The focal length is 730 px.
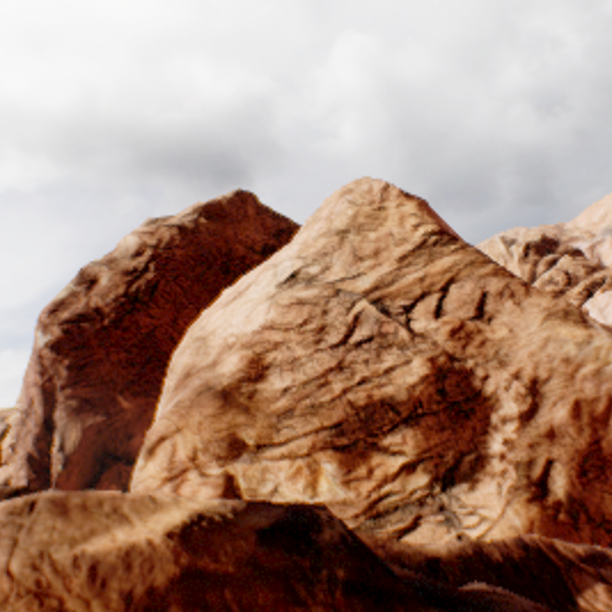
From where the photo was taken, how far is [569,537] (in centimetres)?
2712

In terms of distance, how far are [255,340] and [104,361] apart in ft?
74.1

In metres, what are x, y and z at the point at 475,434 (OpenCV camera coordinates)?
(7.11, 5.27, 30.17)

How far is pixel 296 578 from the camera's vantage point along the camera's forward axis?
4.67m

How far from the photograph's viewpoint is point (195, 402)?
111ft

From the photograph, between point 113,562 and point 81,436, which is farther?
point 81,436

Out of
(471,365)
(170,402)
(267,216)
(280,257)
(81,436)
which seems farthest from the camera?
(267,216)

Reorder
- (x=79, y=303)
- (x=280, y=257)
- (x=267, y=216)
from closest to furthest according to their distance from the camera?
(x=280, y=257), (x=79, y=303), (x=267, y=216)

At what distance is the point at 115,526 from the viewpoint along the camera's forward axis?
16.5 feet

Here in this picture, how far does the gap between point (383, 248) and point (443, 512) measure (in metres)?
15.2

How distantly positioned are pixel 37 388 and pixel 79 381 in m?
3.24

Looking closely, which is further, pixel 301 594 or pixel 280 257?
pixel 280 257

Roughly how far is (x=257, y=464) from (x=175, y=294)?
88.2 feet

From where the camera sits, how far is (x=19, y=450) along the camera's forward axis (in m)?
56.7

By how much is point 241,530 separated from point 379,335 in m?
28.4

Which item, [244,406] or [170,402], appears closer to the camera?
[244,406]

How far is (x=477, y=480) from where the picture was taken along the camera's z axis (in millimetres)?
29422

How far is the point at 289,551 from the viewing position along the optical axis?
15.7 feet

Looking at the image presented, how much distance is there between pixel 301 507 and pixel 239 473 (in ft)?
86.4

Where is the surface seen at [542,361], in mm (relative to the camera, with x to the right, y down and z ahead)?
(10261, 2351, 30984)

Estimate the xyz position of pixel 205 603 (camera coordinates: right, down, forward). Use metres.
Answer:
(-0.57, 1.73, 4.50)

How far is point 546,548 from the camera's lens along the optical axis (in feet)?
32.6

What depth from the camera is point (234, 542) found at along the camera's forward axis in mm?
4809
